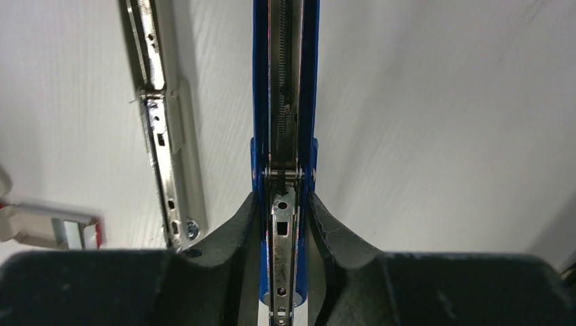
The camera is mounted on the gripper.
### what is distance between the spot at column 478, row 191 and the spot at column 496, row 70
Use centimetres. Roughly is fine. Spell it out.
ten centimetres

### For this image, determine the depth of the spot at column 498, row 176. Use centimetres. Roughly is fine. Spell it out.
twenty-five centimetres

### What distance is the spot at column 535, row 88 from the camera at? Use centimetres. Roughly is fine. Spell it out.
twenty-one centimetres

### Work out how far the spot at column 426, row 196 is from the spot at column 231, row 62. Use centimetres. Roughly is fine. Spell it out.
twenty centimetres

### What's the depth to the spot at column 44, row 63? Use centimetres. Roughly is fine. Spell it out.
twenty-one centimetres

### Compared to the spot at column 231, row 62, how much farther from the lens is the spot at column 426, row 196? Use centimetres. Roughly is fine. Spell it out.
five centimetres

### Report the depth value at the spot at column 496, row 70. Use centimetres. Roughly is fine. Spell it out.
twenty-one centimetres

